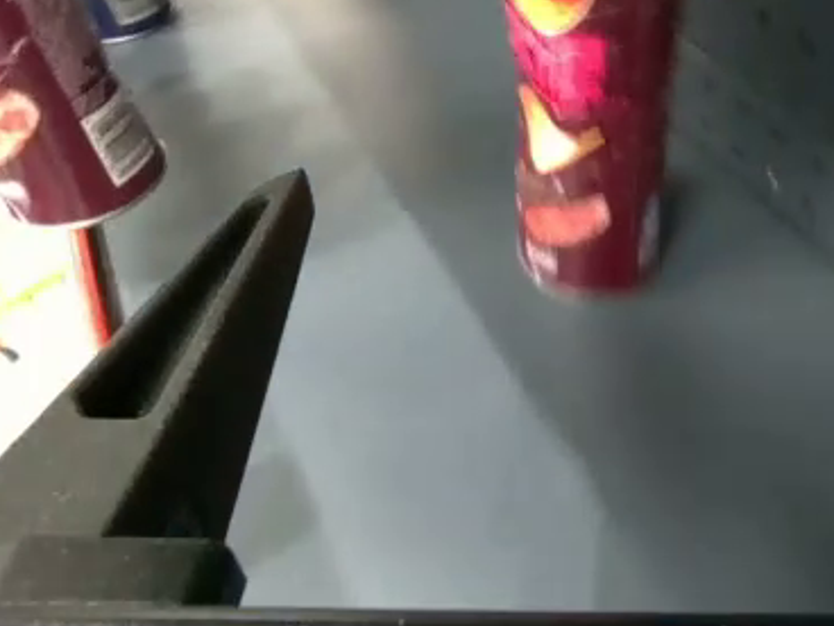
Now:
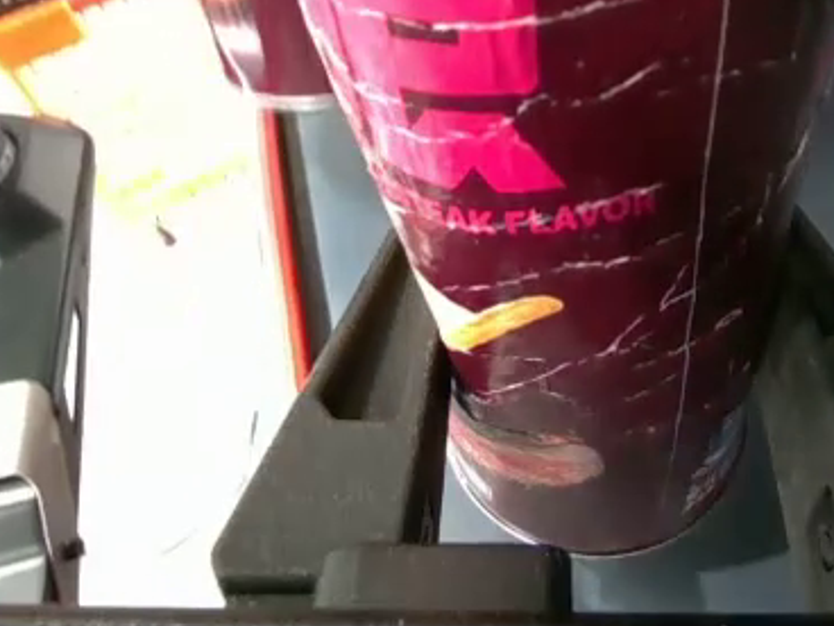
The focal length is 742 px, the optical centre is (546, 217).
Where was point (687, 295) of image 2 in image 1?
on the gripper
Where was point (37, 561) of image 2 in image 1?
out of view
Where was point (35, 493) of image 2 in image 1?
out of view
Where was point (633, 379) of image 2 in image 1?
on the gripper
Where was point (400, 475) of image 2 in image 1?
on the gripper
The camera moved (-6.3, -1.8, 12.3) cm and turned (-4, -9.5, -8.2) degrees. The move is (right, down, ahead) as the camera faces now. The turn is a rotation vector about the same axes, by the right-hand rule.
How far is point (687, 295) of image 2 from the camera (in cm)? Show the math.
Match in image 1: it moves with the camera, so can't triangulate
Depth ~ 8.1 cm
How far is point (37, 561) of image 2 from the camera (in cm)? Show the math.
Match in image 1: out of view, so can't triangulate
Depth ~ 33.2 cm
